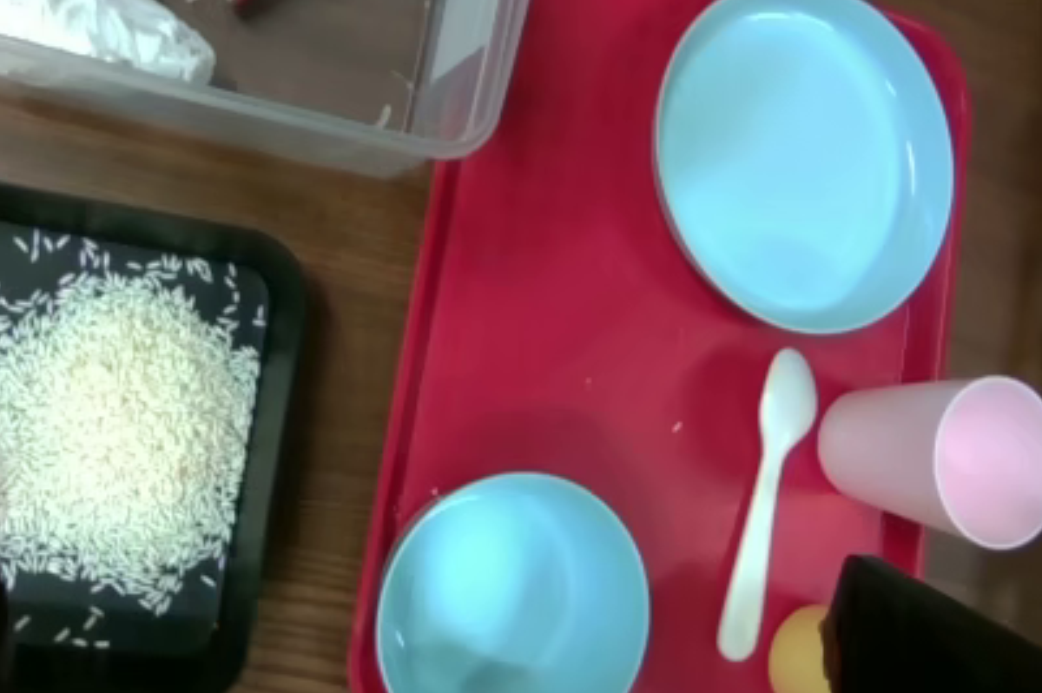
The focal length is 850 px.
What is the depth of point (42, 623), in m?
0.33
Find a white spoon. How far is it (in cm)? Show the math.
Position in the image: (793, 392)
Edge pixels: (726, 656), (801, 355)
Size in the image = √((801 − 726)² + (656 − 355)²) = 310 px
Real size ≈ 15.6 cm
Depth = focal length × real size ÷ size in the image = 850 × 15.6 ÷ 310 = 42.8 cm
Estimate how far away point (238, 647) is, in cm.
33.0
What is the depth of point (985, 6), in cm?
50.5
